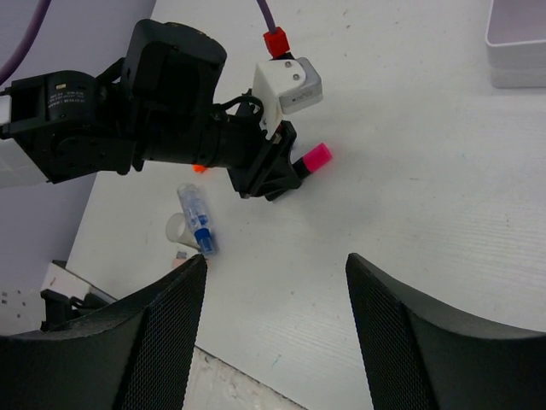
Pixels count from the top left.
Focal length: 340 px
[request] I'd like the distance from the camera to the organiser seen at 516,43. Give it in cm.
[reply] I'd say 27.6 cm.
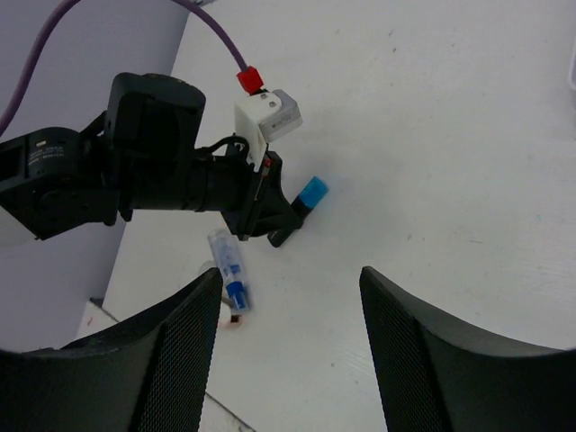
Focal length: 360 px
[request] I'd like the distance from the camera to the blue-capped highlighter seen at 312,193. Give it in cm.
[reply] I'd say 42.7 cm.
